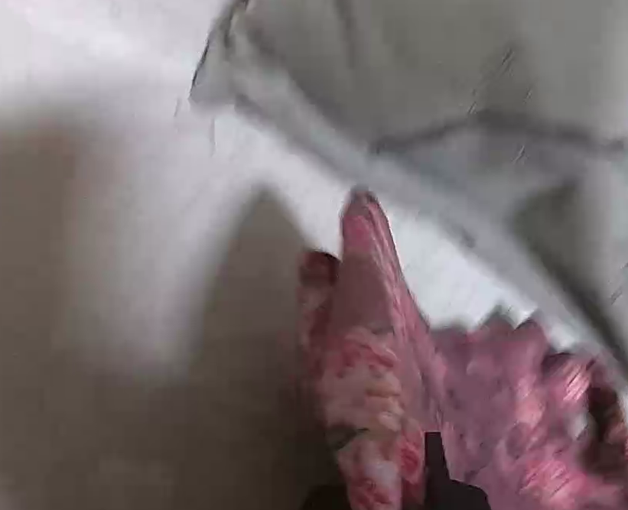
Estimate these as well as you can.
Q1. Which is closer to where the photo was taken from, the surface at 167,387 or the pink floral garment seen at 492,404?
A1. That's the surface at 167,387.

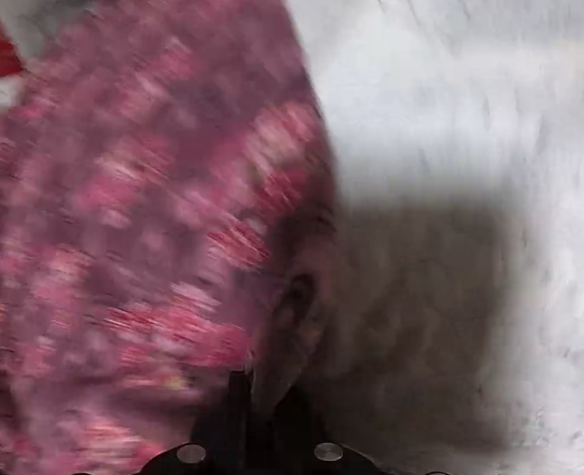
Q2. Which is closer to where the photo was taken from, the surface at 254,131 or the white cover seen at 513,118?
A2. That's the white cover seen at 513,118.

